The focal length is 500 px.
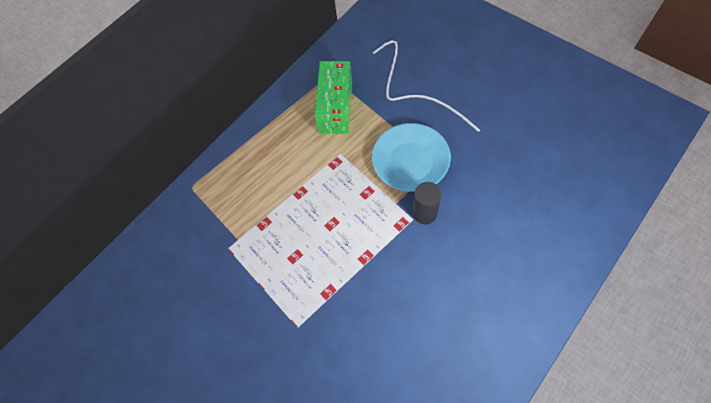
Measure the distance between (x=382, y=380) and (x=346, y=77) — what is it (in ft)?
1.946

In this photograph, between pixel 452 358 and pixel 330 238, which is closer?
pixel 452 358

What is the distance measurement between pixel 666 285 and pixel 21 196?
1.751 m

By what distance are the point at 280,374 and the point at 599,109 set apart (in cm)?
82.5

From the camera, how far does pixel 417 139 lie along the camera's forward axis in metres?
1.026

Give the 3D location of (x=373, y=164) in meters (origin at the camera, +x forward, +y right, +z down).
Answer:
(0.989, 0.036, -0.073)

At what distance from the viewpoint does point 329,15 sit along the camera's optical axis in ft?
5.347

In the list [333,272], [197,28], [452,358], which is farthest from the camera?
[197,28]

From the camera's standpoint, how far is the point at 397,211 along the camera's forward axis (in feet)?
3.183

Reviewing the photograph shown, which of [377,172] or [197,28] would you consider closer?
[377,172]

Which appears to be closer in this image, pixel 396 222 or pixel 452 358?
pixel 452 358

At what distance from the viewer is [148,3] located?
106.3 centimetres

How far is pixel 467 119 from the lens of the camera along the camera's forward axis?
1042mm

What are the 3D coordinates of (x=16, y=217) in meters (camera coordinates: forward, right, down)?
(1.100, -0.752, 0.036)

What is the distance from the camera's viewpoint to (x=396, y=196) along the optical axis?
984 mm

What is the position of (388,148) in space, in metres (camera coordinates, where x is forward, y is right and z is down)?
(1.021, 0.068, -0.110)

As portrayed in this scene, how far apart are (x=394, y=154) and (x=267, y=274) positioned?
34.9cm

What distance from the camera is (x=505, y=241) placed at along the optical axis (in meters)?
0.931

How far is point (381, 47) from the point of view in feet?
3.738

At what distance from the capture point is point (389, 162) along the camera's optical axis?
3.323ft

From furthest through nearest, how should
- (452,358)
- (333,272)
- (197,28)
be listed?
(197,28) → (333,272) → (452,358)

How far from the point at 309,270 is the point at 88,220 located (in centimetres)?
70.1

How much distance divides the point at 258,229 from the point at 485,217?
442 millimetres
